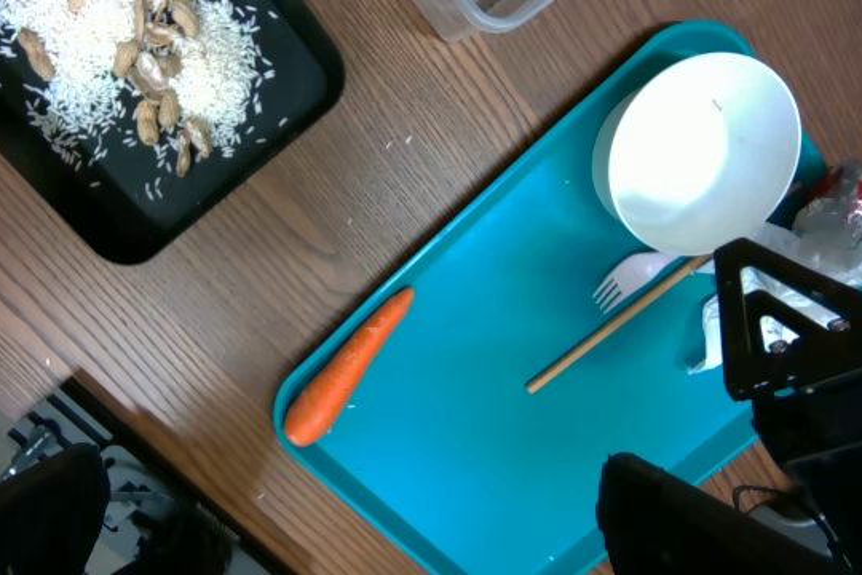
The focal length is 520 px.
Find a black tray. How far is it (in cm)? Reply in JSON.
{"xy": [123, 222], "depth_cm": 34.2}
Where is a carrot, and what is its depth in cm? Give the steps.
Position in the image: (318, 406)
Opposite edges: (292, 441), (407, 287)
Size in the image = sqrt((407 - 292)^2 + (441 - 287)^2) = 192 px
Physical size ≈ 13.4 cm
Depth = focal length * physical size / size in the image = 520 * 13.4 / 192 = 36.3 cm
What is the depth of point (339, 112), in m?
0.334
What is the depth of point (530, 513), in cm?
42.6
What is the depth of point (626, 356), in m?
0.393
